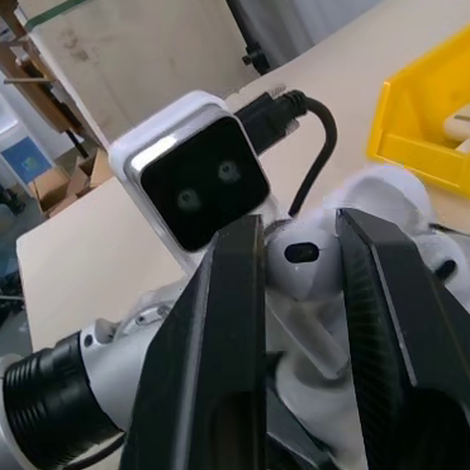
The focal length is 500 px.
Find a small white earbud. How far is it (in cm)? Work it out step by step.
Location: (295, 252)
Opposite edges: (304, 222), (304, 300)
Span in the image = 300 − 222 = 78 px
Actual span ≈ 1.5 cm
Distance from the camera = focal length × actual span / span in the image = 500 × 1.5 / 78 = 9.6 cm
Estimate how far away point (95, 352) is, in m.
0.232
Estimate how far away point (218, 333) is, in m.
0.064
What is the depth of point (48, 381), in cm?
22.8
